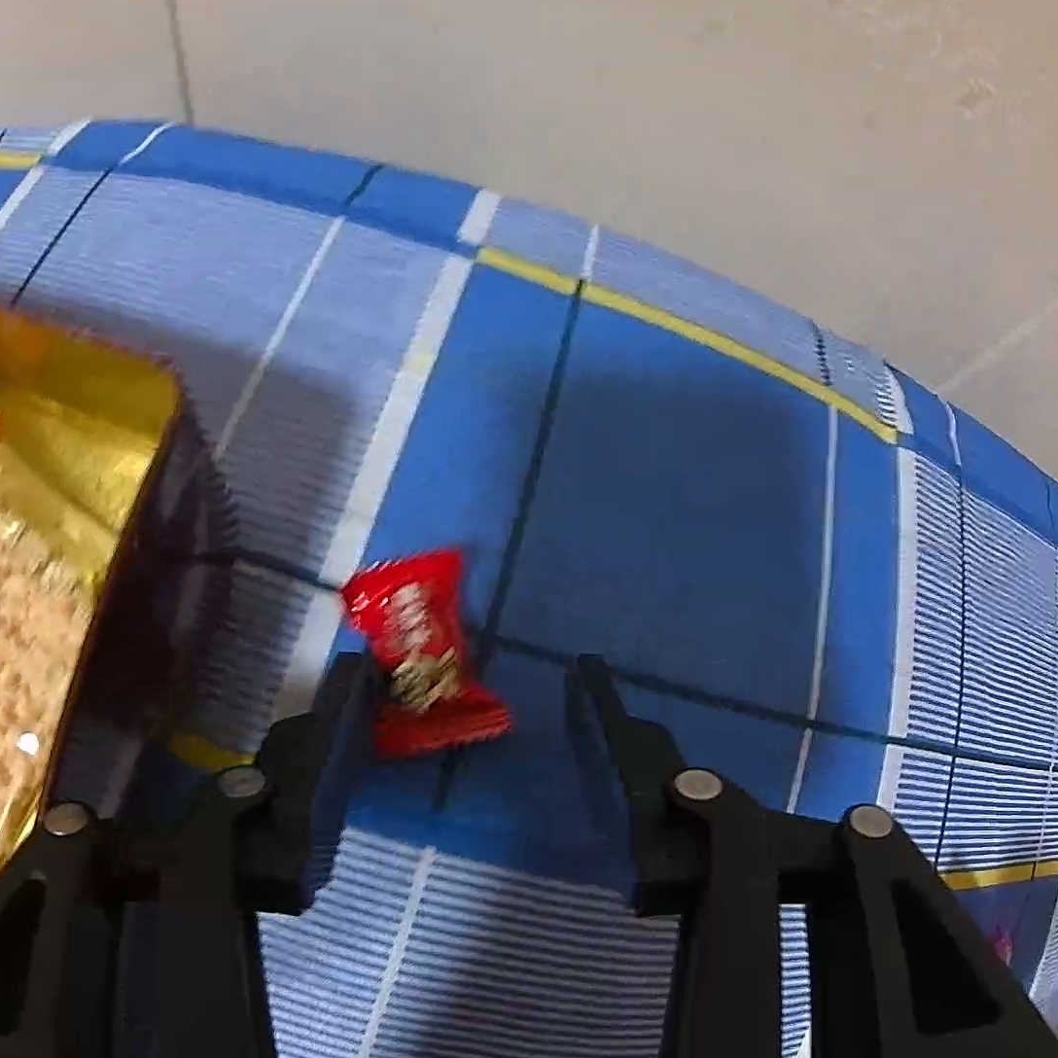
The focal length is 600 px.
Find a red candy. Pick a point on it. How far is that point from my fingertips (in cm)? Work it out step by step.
Where the fingertips would meet: at (463, 664), depth ≈ 13.1 cm
Red candy: at (403, 603), depth ≈ 13.6 cm
Ahead = object depth − fingertip depth = 13.6 − 13.1 = 0.5 cm
Right of the fingertips ≈ -1.4 cm
Down from the fingertips ≈ -1.3 cm
Straight-line distance = √(ahead² + right² + down²) = √(0.5² + (-1.4)² + (-1.3)²) = 2.0 cm
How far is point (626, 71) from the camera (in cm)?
14.8
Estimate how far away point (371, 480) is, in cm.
14.9
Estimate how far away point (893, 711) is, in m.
0.14
